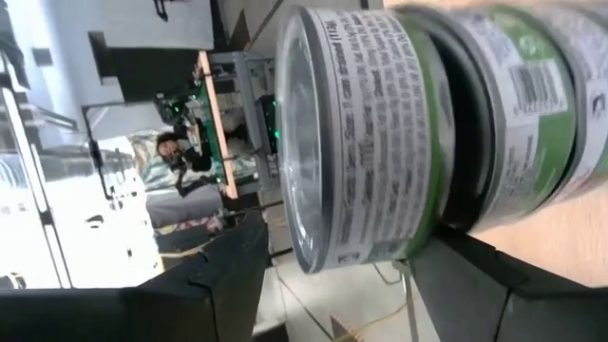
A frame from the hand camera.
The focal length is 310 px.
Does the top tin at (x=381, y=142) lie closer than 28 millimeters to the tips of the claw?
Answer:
No
